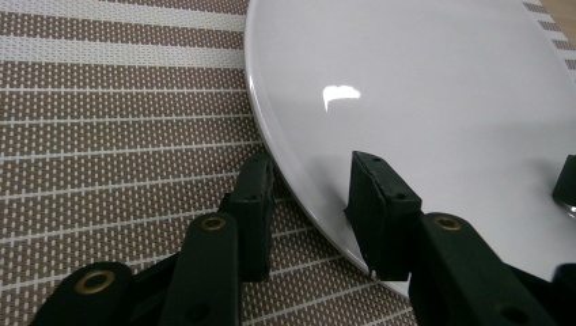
What distance separates the plate at [420, 107] from the camera, in centimetres? Reply in plain English.
Answer:
The plate at [420, 107] appears at a camera distance of 15.2 cm.
What is the depth value of the spot at [127, 190], in centimetres? Reply in plain English.
Answer:
The distance from the camera to the spot at [127, 190] comes out to 9.9 cm.
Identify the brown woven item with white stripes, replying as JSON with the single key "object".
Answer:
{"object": "placemat"}
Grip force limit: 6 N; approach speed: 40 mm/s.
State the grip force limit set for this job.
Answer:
6 N
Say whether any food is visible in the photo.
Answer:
No, no food is visible.
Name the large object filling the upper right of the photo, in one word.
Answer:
Plate
